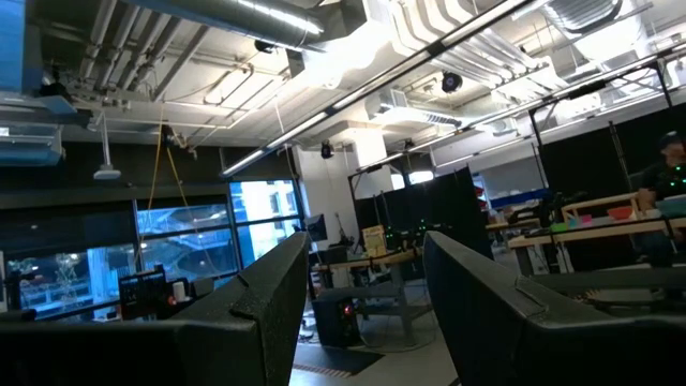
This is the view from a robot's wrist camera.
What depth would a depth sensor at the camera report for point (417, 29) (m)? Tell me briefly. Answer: The photo places point (417, 29) at a depth of 2.69 m.
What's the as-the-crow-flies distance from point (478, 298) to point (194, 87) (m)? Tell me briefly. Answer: The 3D distance between point (478, 298) and point (194, 87) comes to 4.25 m.
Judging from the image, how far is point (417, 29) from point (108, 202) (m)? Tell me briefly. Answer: The Euclidean distance from point (417, 29) to point (108, 202) measures 4.10 m.
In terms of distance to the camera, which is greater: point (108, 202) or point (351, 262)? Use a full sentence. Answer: Of point (108, 202) and point (351, 262), the more distant from the viewpoint is point (108, 202).
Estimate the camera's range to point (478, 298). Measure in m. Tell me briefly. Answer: The photo places point (478, 298) at a depth of 0.07 m.
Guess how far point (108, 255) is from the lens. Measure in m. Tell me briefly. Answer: The z-distance from the camera to point (108, 255) is 4.14 m.
